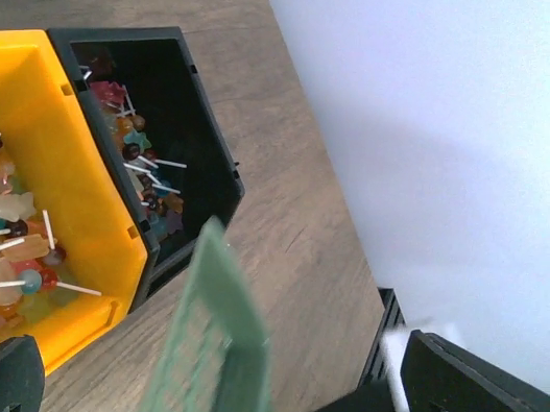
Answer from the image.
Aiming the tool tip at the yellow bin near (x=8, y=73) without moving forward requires 0.12 metres left and 0.05 metres up.
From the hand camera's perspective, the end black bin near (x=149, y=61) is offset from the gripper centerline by 0.04 metres up.
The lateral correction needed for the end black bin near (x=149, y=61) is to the left.
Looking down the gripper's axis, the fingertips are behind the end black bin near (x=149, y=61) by 0.28 metres.
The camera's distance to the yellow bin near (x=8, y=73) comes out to 0.23 metres.
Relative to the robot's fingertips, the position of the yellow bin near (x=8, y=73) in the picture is higher.
